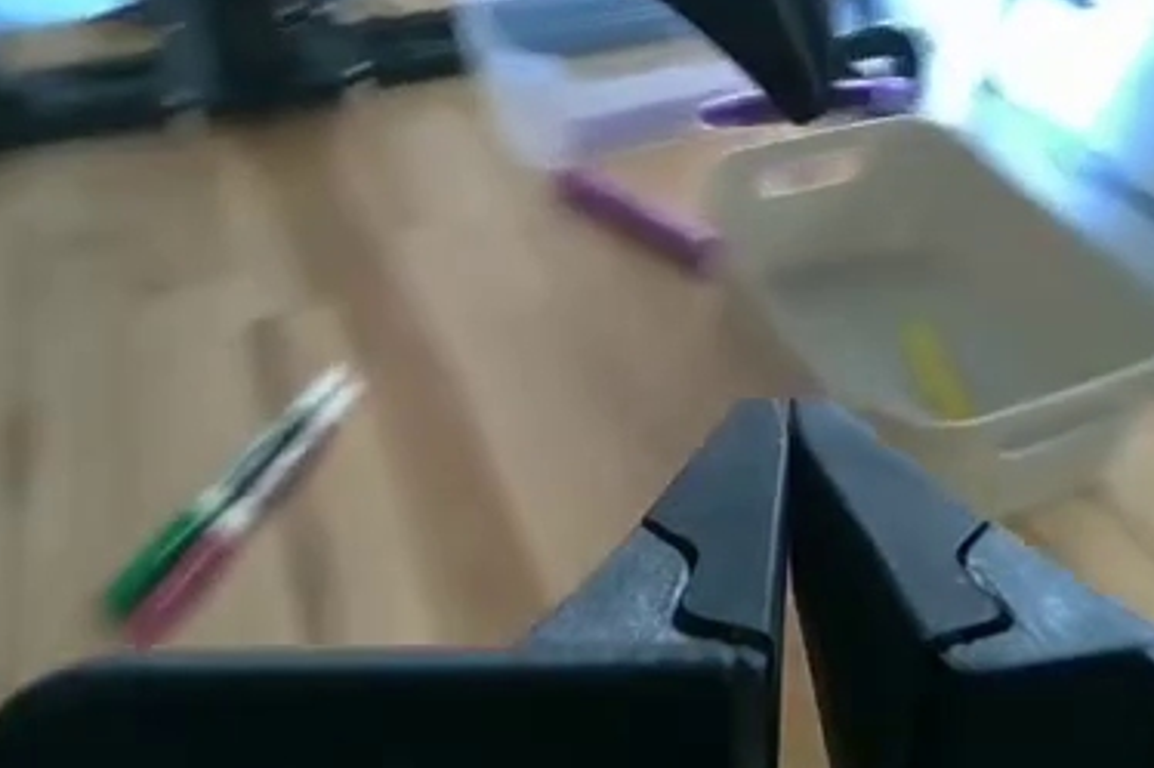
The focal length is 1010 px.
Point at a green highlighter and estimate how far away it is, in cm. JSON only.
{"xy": [146, 569], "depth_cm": 36.9}
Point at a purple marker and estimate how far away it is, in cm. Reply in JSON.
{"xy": [668, 232], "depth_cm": 54.7}
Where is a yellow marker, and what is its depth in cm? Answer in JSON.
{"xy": [936, 374], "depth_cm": 47.5}
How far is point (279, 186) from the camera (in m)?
0.591
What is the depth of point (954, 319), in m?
0.508
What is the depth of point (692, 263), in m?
0.541
